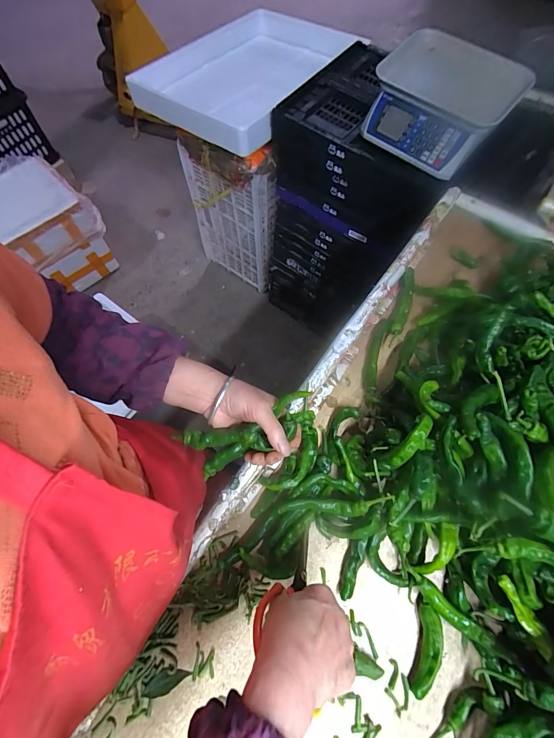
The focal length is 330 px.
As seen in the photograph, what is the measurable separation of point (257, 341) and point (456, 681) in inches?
47.10

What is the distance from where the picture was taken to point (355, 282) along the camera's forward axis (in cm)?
108.1

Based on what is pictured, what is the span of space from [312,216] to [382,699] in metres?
1.05

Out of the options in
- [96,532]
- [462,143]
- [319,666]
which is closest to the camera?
[96,532]

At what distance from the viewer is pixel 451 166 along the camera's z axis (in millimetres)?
713

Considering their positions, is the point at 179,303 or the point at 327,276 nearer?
the point at 327,276

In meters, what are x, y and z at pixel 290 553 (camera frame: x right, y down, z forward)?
(0.018, 0.237, 0.424)

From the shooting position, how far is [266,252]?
1.34 meters

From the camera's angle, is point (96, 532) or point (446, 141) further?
point (446, 141)

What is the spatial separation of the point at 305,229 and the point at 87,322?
0.87 m

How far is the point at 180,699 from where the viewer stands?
0.38 meters

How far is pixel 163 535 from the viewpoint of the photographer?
0.878ft

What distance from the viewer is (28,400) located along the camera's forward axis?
0.608 feet

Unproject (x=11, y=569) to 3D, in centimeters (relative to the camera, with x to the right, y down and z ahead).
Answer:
(-12.8, 9.7, 16.0)

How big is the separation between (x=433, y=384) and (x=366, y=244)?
26.35 inches

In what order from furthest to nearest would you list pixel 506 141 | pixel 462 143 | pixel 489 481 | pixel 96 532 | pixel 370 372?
pixel 506 141, pixel 462 143, pixel 370 372, pixel 489 481, pixel 96 532

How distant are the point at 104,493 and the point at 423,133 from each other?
2.928ft

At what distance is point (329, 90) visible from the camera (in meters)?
0.85

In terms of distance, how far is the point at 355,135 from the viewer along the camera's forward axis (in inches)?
31.63

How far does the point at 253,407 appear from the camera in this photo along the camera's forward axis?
0.37 m

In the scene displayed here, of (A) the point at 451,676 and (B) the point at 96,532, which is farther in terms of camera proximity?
(A) the point at 451,676

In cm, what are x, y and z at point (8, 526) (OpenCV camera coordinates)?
(-12.9, 7.6, 16.0)

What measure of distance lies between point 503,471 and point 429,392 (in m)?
0.12
